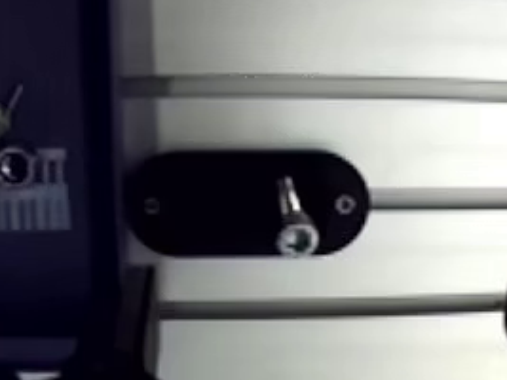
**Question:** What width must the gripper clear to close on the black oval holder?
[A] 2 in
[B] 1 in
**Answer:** A

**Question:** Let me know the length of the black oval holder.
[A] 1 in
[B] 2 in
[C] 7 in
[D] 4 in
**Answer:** D

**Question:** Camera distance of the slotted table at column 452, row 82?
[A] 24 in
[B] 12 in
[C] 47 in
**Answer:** B

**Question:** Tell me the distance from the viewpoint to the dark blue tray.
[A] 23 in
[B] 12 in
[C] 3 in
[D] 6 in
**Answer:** B

